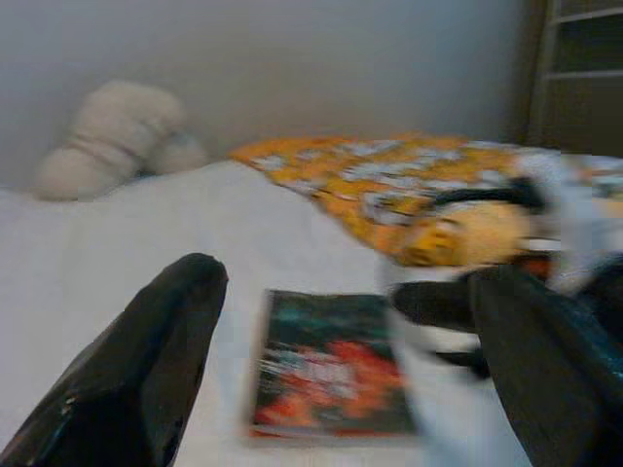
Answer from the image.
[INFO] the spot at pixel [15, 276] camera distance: 61.1 cm
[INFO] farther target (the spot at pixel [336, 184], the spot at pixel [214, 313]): The spot at pixel [336, 184]
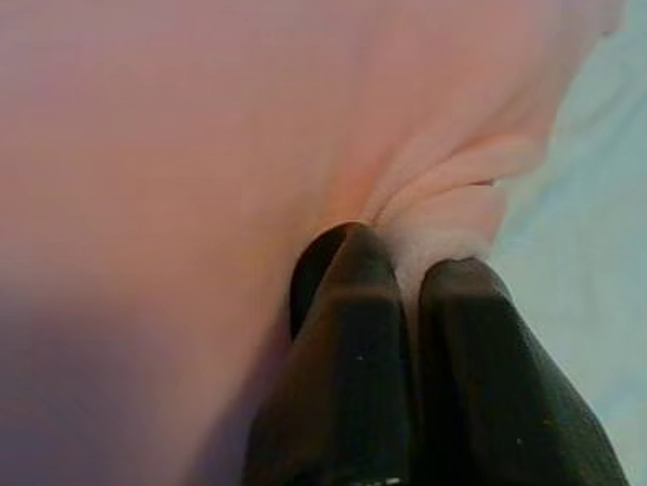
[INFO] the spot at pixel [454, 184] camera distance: 10.3 cm
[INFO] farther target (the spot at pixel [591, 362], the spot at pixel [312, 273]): The spot at pixel [591, 362]
